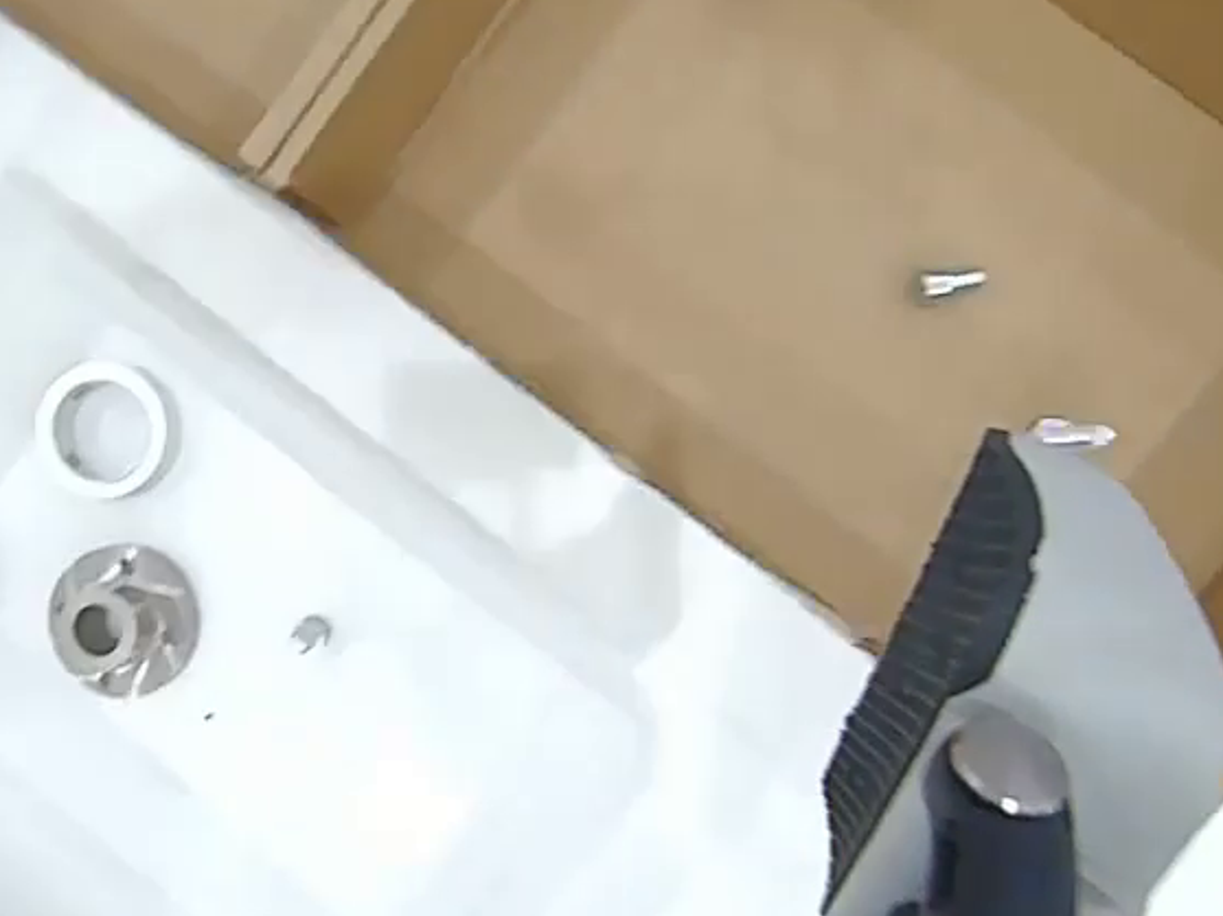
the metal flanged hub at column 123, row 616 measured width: 5.1 cm
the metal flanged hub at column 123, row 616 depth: 36.8 cm
